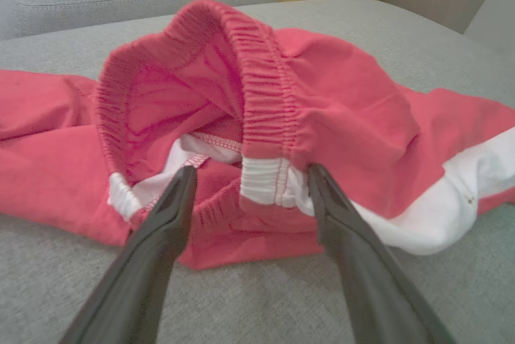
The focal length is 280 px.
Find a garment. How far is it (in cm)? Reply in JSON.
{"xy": [220, 88], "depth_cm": 13.6}
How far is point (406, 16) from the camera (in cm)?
49.8
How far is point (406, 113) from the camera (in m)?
0.128
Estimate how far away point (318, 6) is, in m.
0.458
